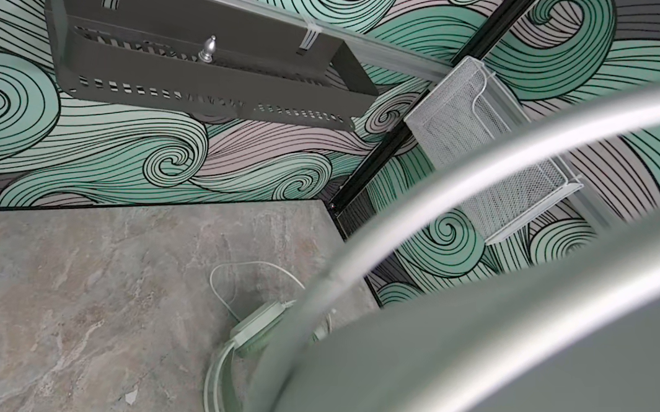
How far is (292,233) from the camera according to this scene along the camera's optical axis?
92.6 cm

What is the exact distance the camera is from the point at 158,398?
0.56 meters

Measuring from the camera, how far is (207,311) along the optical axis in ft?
2.25

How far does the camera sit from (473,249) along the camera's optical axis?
0.89 m

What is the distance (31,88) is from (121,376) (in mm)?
388

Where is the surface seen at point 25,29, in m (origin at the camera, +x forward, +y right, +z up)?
(0.434, -0.357, 0.195)

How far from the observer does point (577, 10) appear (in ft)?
2.54

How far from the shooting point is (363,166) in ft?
3.44

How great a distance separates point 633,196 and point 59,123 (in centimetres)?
86.3

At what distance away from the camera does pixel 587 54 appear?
767 millimetres

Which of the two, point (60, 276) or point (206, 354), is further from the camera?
point (206, 354)

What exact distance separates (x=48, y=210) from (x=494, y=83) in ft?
2.65

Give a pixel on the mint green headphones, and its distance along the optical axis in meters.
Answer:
[219,386], 0.621 meters

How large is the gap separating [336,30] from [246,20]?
16.4cm

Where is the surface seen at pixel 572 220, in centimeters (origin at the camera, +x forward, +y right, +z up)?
(77.7, 38.5, -2.5)

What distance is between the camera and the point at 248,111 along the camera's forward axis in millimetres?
484

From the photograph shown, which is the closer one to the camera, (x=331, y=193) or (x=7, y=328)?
(x=7, y=328)

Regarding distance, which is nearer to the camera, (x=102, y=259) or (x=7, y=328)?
(x=7, y=328)
